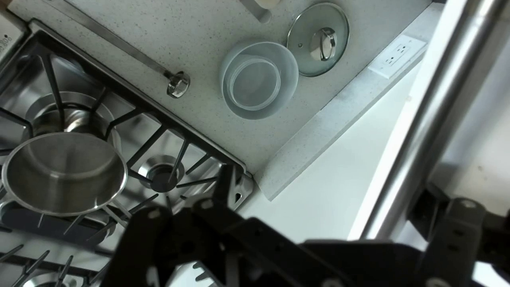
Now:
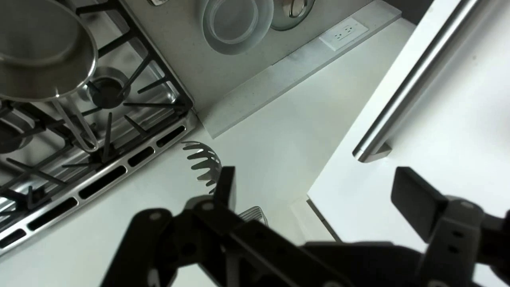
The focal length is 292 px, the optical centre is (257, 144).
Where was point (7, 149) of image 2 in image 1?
[96, 240]
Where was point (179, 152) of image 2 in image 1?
hidden
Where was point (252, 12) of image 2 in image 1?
[273, 73]
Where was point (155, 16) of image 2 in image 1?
[184, 103]
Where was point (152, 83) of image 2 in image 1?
[197, 162]
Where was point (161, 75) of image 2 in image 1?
[205, 152]
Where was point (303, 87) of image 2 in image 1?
[358, 128]
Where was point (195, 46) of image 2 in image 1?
[231, 117]
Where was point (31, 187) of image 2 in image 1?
hidden
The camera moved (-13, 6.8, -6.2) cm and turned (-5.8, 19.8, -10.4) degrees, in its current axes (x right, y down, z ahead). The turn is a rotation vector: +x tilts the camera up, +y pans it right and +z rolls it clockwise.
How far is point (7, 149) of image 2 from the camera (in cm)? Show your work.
Same point in image 1: (96, 240)
Lens distortion: small
Without the rotation = (96, 240) rotated by (5.8, -19.8, 10.4) degrees = (-86, 184)
Disparity in x = -86 − 7 = -93 px
Pixels from centre = -86 − 257 = -343 px
Depth = (focal length × move right − pixels from centre × move ahead) ÷ disparity = (292 × (-13) − (-343) × (-6.2)) ÷ (-93) = (-3796 − 2126.6) ÷ (-93) = -5922.6 ÷ (-93) = 63.7 cm
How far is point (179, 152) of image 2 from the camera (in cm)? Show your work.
Same point in image 1: hidden, so can't triangulate
Depth ≈ 82.8 cm
